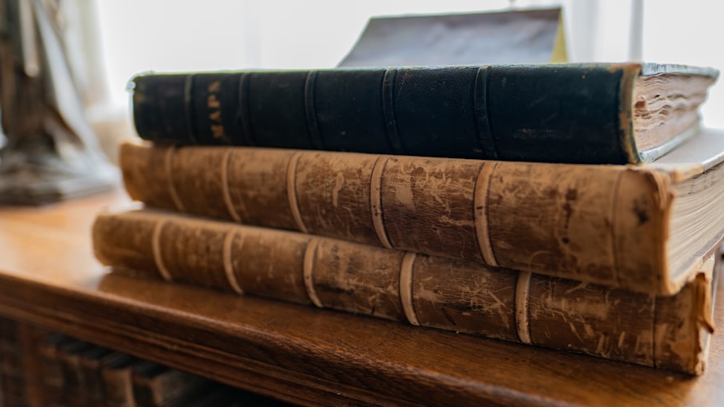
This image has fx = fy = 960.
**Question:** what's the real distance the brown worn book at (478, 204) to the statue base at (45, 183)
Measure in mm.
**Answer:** approximately 725 millimeters

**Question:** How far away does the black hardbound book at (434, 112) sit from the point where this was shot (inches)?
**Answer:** approximately 21.6 inches

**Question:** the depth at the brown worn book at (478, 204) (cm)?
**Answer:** approximately 52.3 centimeters

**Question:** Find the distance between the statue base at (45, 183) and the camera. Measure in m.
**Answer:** approximately 1.105 meters

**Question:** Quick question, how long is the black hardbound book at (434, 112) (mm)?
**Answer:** approximately 326 millimeters

